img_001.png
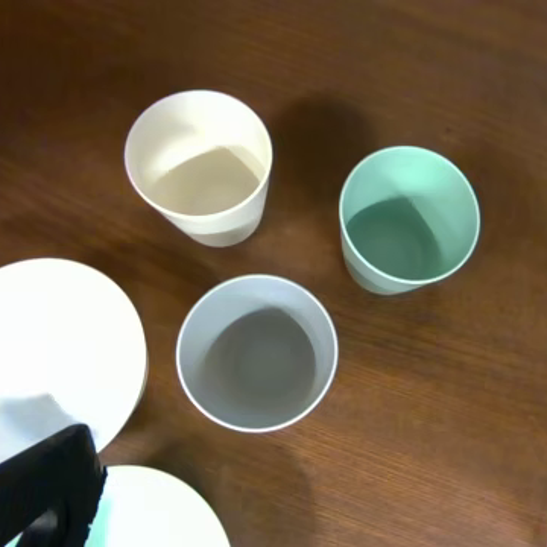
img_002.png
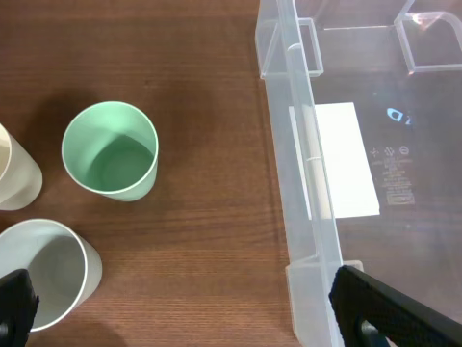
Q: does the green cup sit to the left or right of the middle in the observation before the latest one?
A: Right
